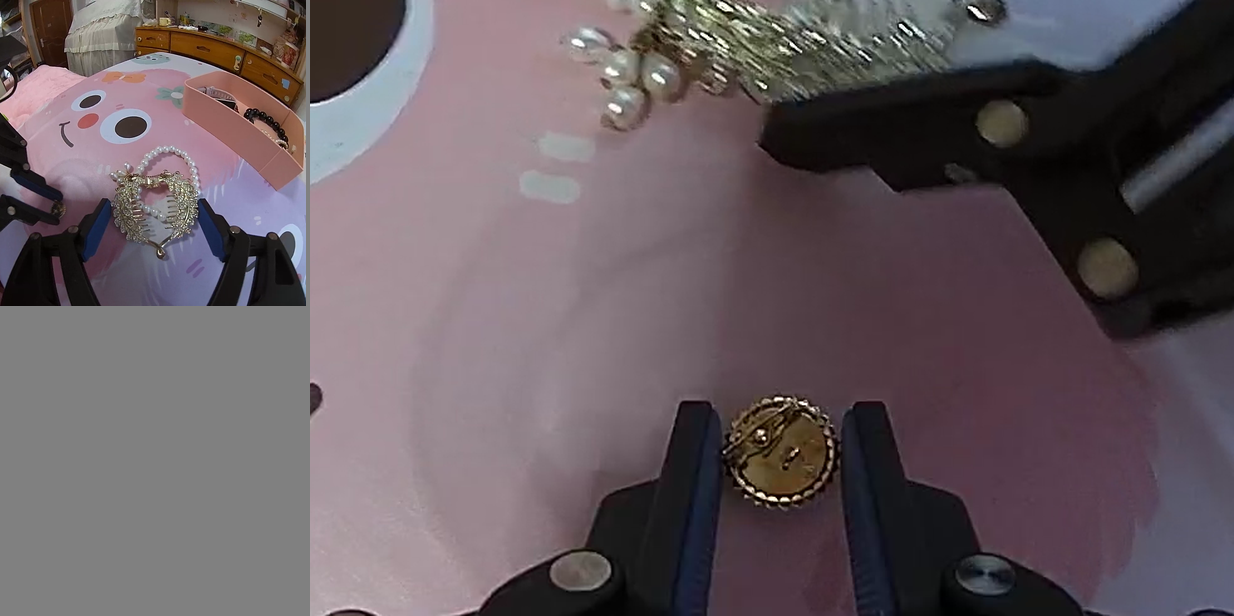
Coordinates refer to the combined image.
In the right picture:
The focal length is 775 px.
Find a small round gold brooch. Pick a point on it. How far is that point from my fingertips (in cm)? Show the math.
Where the fingertips would meet: at (766, 436), depth: about 13.1 cm
Small round gold brooch: at (783, 452), depth: about 12.8 cm
Forward = object depth - fingertip depth = 12.8 - 13.1 = -0.3 cm
Right of the fingertips: about 0.3 cm
Down from the fingertips: about 0.2 cm
Distance = sqrt(forward^2 + right^2 + down^2) = sqrt((-0.3)^2 + 0.3^2 + 0.2^2) = 0.5 cm
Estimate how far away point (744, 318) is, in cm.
13.9
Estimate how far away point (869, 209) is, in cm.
14.9
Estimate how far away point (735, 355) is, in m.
0.136
